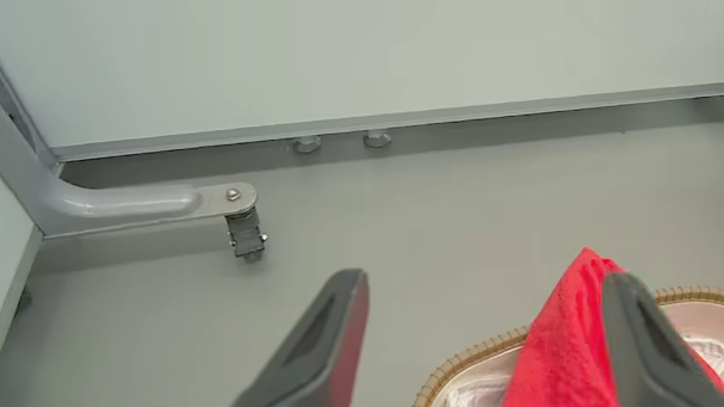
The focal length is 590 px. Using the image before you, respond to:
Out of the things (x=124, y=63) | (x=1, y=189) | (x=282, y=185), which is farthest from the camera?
(x=282, y=185)

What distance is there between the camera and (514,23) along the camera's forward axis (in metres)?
0.660

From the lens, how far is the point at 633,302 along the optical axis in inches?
3.60

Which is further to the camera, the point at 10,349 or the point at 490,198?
the point at 490,198

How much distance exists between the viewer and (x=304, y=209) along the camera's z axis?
73.0 centimetres

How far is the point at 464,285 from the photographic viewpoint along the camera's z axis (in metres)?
0.618

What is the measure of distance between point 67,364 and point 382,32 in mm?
462

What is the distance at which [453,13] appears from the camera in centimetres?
65.0

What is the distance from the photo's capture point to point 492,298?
1.974 ft

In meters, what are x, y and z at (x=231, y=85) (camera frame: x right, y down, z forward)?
(-0.139, -0.128, 0.686)

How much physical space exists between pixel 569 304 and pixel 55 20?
55.5 cm

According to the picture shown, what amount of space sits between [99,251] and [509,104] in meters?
0.510

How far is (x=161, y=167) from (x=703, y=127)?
2.439 feet

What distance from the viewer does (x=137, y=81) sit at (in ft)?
2.213

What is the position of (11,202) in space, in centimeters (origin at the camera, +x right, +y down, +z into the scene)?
(-31.7, 0.1, 58.9)

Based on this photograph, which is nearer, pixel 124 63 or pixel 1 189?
pixel 1 189

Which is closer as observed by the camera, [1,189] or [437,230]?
[1,189]

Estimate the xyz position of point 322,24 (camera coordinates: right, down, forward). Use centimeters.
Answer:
(-3.9, -18.8, 64.8)

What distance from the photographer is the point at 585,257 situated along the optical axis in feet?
1.326

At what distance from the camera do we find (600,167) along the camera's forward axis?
73.7 cm

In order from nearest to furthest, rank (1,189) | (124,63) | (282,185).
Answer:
1. (1,189)
2. (124,63)
3. (282,185)

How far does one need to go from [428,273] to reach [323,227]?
142 millimetres

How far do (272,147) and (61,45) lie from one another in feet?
0.873
